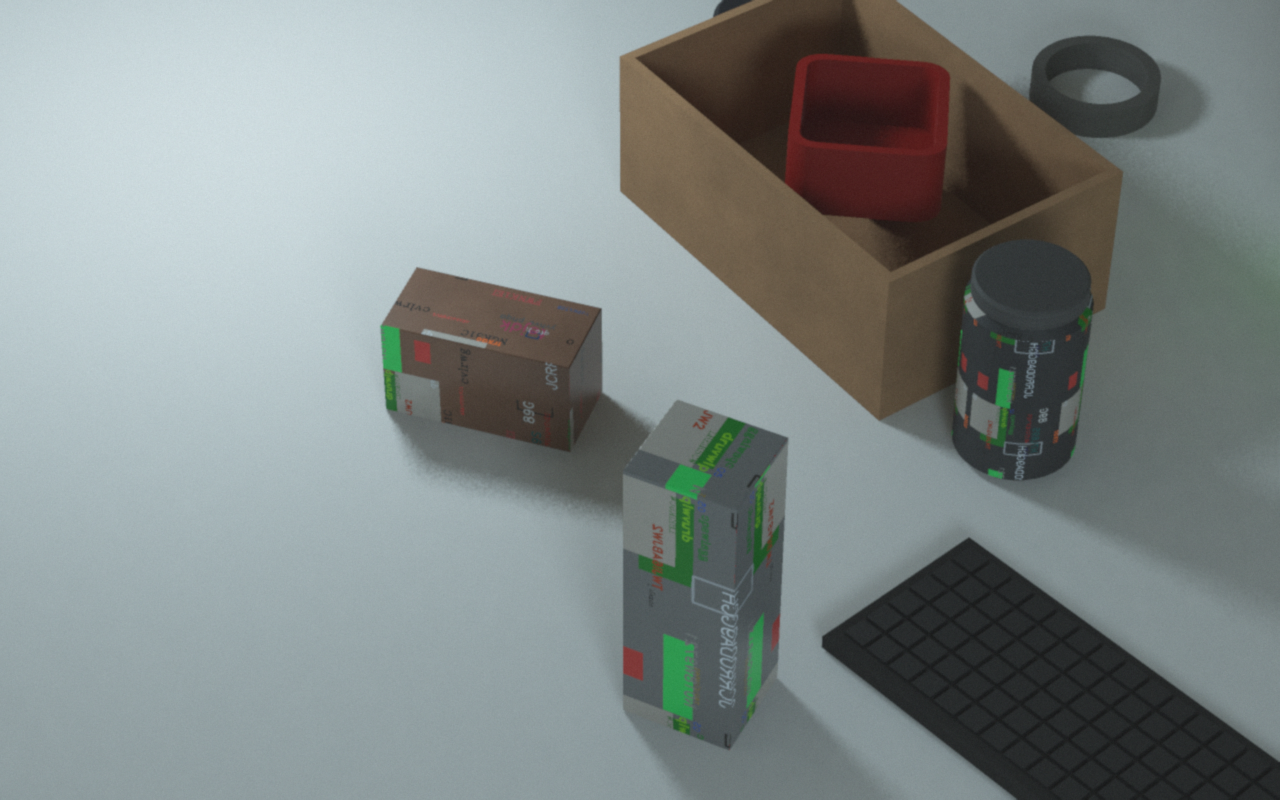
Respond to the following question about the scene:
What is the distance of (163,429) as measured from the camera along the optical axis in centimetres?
209.3

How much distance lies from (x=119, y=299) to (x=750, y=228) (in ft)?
1.448

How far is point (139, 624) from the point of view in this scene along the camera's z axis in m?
1.961

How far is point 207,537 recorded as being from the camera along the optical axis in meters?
2.018

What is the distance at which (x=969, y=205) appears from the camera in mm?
2264

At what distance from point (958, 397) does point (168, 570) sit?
1.701ft

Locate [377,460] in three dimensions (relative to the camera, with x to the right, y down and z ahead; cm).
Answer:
(-17.2, 4.0, 207.2)

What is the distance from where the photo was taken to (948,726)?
1.882m

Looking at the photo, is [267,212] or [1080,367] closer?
[1080,367]

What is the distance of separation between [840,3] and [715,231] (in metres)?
0.225

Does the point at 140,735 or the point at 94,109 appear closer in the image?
the point at 140,735

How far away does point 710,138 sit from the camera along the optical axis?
2140 millimetres

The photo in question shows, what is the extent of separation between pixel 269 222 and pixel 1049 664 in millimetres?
677

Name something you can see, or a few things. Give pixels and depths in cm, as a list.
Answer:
- bin [869,136]: 221.6 cm

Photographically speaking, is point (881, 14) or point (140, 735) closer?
point (140, 735)

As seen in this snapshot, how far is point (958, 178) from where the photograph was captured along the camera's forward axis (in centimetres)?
226.2

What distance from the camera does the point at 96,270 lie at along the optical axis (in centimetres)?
221.5

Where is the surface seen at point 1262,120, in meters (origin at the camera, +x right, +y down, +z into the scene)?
(0.463, -0.208, 2.347)
